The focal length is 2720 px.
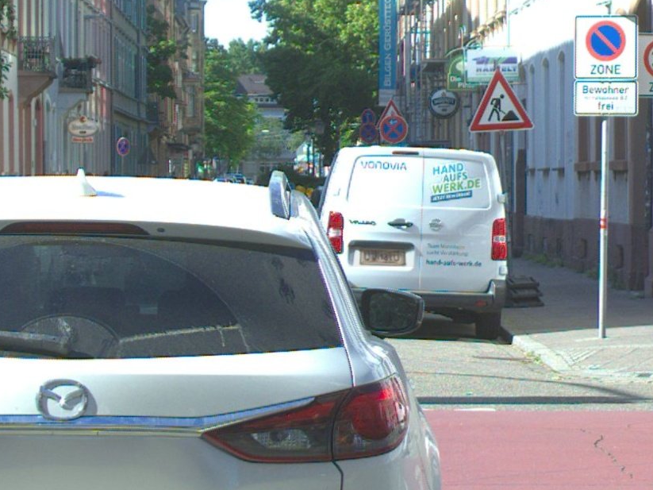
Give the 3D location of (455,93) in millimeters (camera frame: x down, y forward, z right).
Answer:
(-3714, 66996, 3165)

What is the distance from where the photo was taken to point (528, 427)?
49.6 feet

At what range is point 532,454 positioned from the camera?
1382 centimetres

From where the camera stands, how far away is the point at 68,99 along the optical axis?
79756mm

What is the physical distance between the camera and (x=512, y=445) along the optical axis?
14234mm

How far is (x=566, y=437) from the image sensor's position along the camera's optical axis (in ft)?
47.8

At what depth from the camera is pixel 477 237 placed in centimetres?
2649

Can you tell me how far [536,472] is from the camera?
43.0 ft

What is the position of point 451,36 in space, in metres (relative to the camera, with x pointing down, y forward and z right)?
(-5.53, 72.82, 3.36)

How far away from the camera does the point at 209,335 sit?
608cm

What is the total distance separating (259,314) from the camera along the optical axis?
641 cm

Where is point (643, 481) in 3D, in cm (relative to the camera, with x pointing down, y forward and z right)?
(110, 1276, 149)
